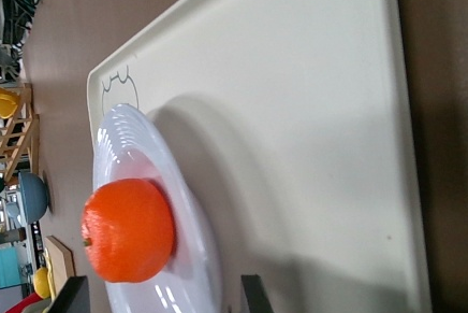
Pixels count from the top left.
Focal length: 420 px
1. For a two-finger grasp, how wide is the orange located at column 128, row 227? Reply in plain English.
My estimate is 6.5 centimeters.
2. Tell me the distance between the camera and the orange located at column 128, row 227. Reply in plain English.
The depth is 27.9 centimeters.
